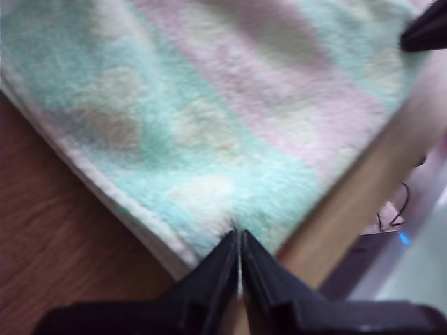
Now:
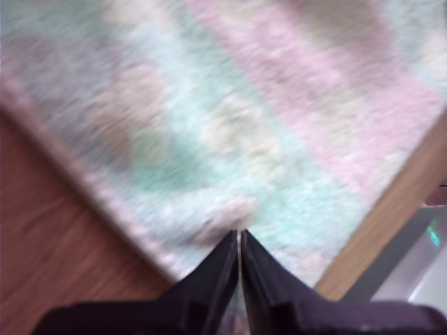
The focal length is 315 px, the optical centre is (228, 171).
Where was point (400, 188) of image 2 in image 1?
[354, 183]
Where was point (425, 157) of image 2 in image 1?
[376, 158]
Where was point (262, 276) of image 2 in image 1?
on the gripper
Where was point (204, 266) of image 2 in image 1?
on the gripper
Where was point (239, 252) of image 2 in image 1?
on the gripper
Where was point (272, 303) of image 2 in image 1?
on the gripper
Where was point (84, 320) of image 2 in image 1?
on the gripper
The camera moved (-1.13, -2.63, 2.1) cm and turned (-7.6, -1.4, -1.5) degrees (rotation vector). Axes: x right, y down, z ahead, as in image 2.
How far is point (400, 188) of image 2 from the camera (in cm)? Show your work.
In image 1: (354, 183)
Lens distortion: small
Without the rotation = (354, 183) rotated by (7.6, 1.4, 1.5) degrees = (364, 144)
Parallax in y = 144 - 188 = -44 px
Pixels from centre = 144 - 171 = -27 px
Depth = (focal length * move down - pixels from centre * move ahead) / parallax = (315 * (-2.63) - (-27) * 2.1) / (-44) = (-828.45 - (-56.7)) / (-44) = -771.75 / (-44) = 17.5 cm
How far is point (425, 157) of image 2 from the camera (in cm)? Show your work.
In image 1: (376, 158)
Lens distortion: small
Without the rotation = (376, 158) rotated by (7.6, 1.4, 1.5) degrees = (388, 119)
Parallax in y = 119 - 157 = -38 px
Pixels from centre = 119 - 171 = -52 px
Depth = (focal length * move down - pixels from centre * move ahead) / parallax = (315 * (-2.63) - (-52) * 2.1) / (-38) = (-828.45 - (-109.2)) / (-38) = -719.25 / (-38) = 18.9 cm
